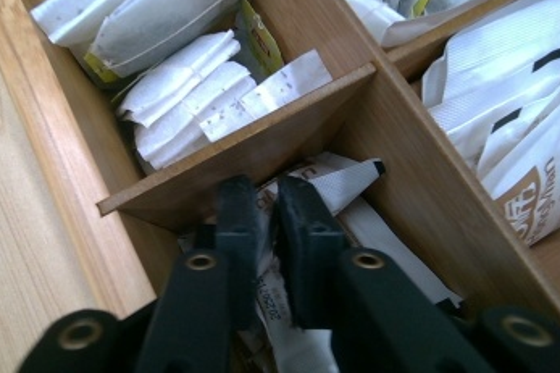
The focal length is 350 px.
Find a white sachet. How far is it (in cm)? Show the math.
Position in the image: (170, 81)
Edge pixels: (129, 116), (229, 31)
Span in the image = √((229 − 129)² + (116 − 31)²) = 131 px
Actual span ≈ 4.0 cm
Depth = focal length × actual span ÷ span in the image = 350 × 4.0 ÷ 131 = 10.7 cm
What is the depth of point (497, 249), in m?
0.073
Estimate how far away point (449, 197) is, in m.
0.080
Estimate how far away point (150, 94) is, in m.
0.104
